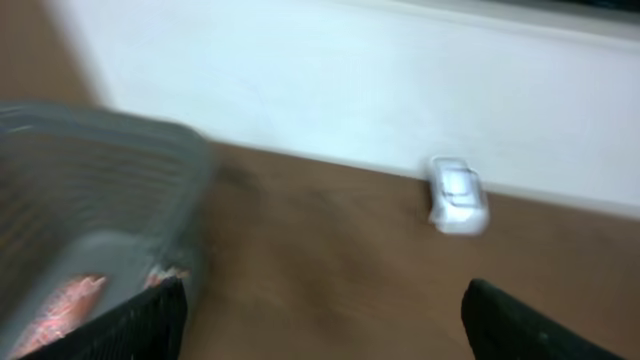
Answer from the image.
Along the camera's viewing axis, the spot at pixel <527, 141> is 63.2 centimeters out.
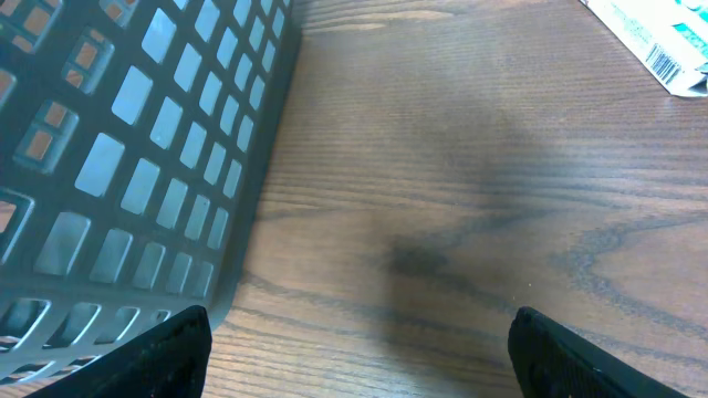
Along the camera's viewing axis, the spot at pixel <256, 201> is 29.4 centimeters out.
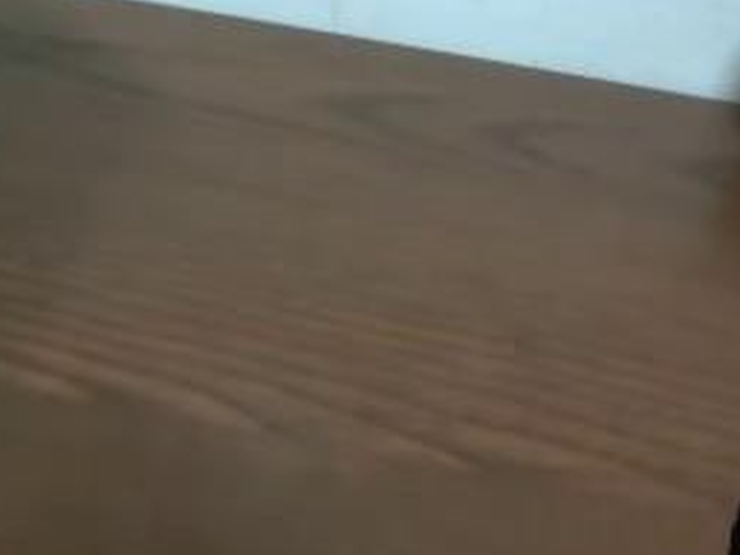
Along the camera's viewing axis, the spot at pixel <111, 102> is 47.2 centimeters out.
